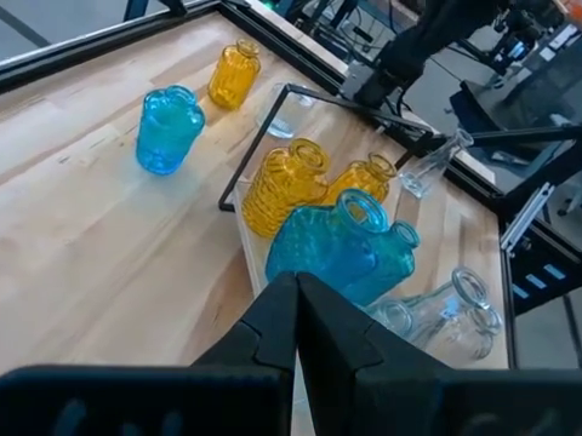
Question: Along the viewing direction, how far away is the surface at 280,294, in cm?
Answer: 9

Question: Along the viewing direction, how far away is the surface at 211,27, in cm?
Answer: 75

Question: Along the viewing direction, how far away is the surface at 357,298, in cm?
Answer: 39

